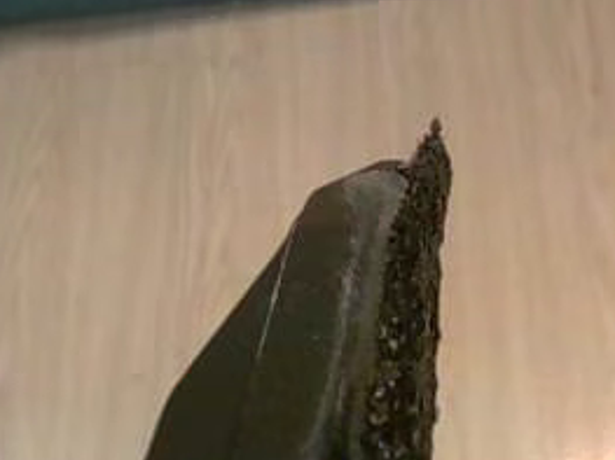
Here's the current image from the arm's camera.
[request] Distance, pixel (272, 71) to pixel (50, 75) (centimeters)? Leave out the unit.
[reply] 21.9
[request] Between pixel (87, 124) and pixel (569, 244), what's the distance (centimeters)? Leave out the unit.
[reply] 45.7
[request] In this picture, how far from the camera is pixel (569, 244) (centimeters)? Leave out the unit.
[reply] 76.7
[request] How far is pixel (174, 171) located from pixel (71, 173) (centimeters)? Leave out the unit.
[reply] 9.5
